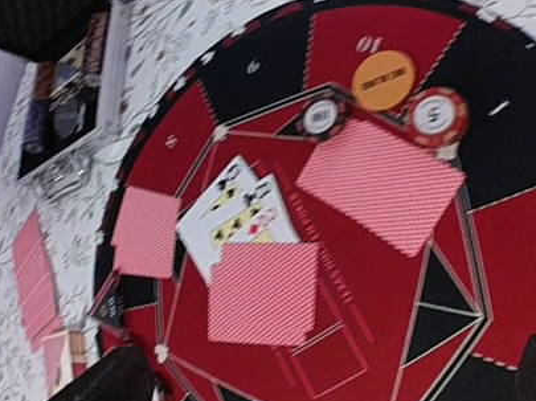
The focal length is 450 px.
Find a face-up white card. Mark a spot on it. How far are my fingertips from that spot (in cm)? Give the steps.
Where the fingertips would meet: at (332, 374), depth ≈ 9.3 cm
Face-up white card: at (234, 181), depth ≈ 36.8 cm
Forward = object depth - fingertip depth = 36.8 - 9.3 = 27.5 cm
Right of the fingertips ≈ -7.7 cm
Down from the fingertips ≈ -2.0 cm
Distance = sqrt(forward^2 + right^2 + down^2) = sqrt(27.5^2 + (-7.7)^2 + (-2.0)^2) = 28.6 cm
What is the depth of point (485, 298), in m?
0.249
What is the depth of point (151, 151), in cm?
43.4
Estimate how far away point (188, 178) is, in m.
0.397
